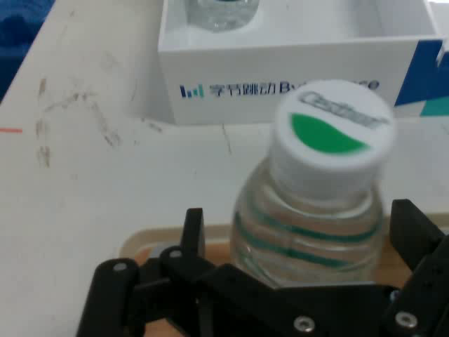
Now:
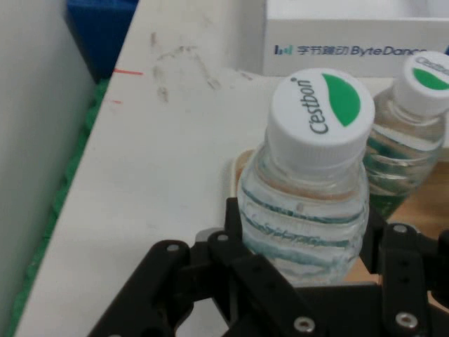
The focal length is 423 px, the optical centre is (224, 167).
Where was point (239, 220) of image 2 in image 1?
moved
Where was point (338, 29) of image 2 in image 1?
[256, 61]
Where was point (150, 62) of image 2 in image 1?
[34, 115]
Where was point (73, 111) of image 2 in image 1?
out of view
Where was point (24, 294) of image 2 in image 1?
out of view
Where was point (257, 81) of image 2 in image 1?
[168, 133]
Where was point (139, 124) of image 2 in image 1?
[6, 198]
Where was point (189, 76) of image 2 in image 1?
[82, 130]
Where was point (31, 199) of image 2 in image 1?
out of view
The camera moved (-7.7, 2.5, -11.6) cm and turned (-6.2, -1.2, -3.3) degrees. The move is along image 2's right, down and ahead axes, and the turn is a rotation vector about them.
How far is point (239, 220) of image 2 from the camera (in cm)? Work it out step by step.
Match in image 1: it moved, so can't triangulate
Depth by eye ≈ 16.6 cm
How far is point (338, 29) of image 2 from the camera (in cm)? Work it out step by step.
Match in image 1: (256, 61)
Lens distortion: small
Without the rotation = (256, 61) rotated by (6.2, 1.2, 3.3) degrees = (274, 13)
Shift in x = 274 - 338 = -64 px
Pixels from centre = 274 - 224 = 50 px
Depth = (focal length × move right - pixels from centre × move ahead) / shift = (423 × (-7.7) - 50 × (-11.6)) / (-64) = (-3257.1 - (-580)) / (-64) = -2677.1 / (-64) = 41.8 cm
